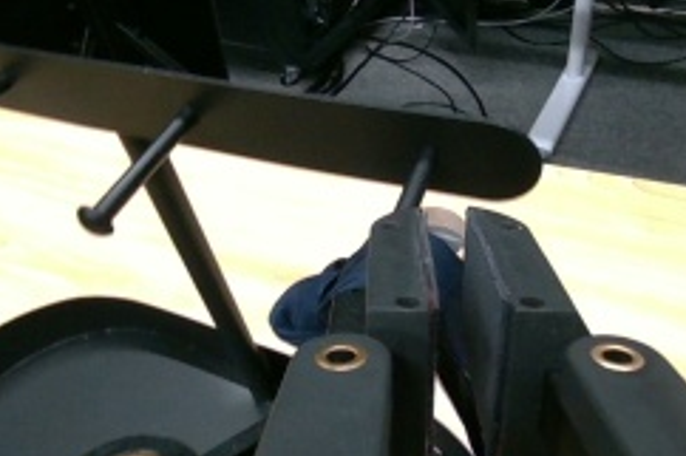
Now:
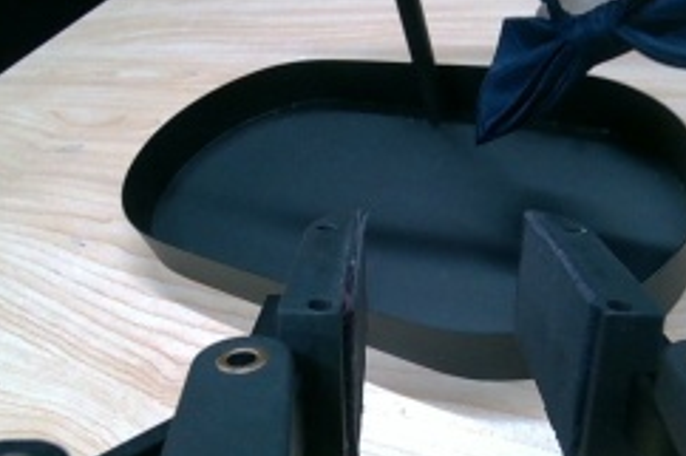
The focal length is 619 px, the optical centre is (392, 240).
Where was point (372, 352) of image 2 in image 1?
out of view
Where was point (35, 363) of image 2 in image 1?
out of view
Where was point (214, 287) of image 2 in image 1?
out of view
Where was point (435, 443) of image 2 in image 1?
out of view
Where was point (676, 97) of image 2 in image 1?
hidden
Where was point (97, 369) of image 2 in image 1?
out of view
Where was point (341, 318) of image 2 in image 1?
on the gripper
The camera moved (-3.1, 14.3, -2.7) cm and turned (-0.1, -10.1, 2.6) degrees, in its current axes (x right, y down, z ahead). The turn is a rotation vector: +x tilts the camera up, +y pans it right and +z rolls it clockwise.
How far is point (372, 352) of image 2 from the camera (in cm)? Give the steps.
In image 1: out of view, so can't triangulate
Depth ~ 24.5 cm
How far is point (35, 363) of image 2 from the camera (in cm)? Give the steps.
In image 1: out of view, so can't triangulate
Depth ~ 29.5 cm
